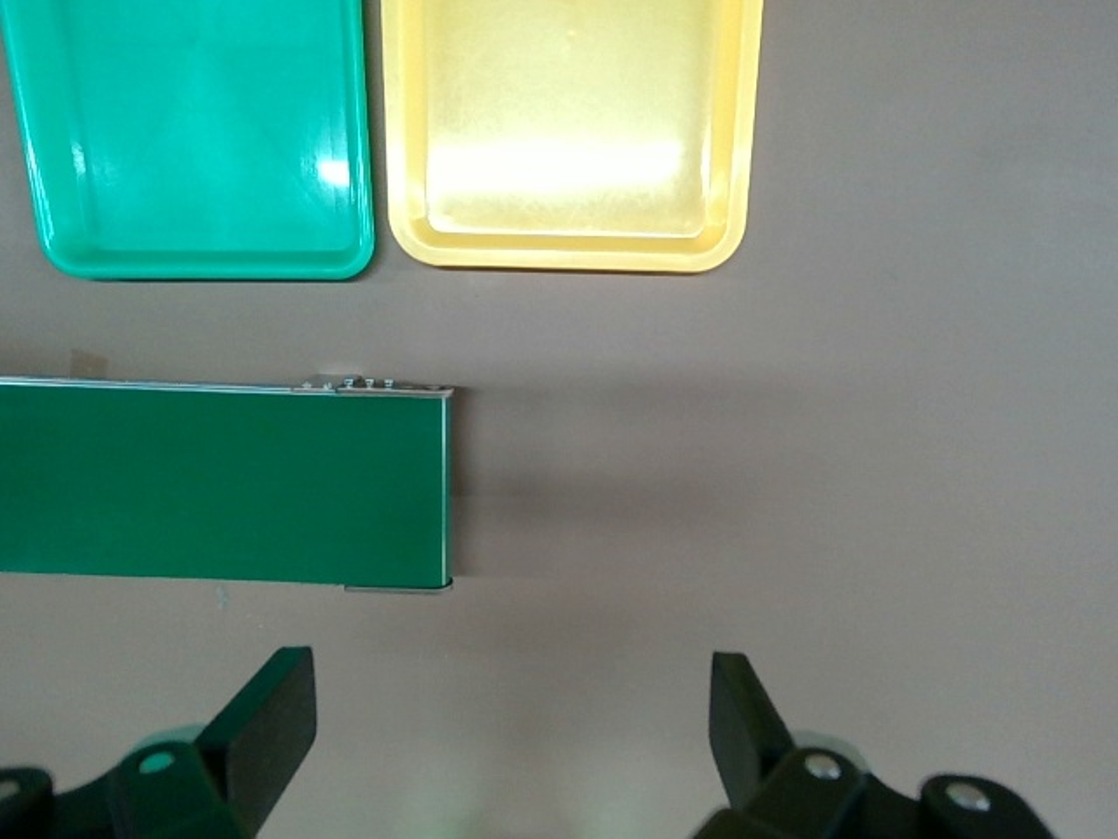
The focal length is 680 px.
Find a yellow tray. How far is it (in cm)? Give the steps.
Position in the image: (568, 131)
Endpoints: (388, 136), (750, 136)
Size in the image = 750 - 388 = 362 px
Physical size: about 26.5 cm
Distance = focal length * physical size / size in the image = 680 * 26.5 / 362 = 49.8 cm
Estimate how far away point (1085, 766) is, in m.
0.63
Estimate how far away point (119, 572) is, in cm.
51.4
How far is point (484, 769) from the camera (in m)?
0.64
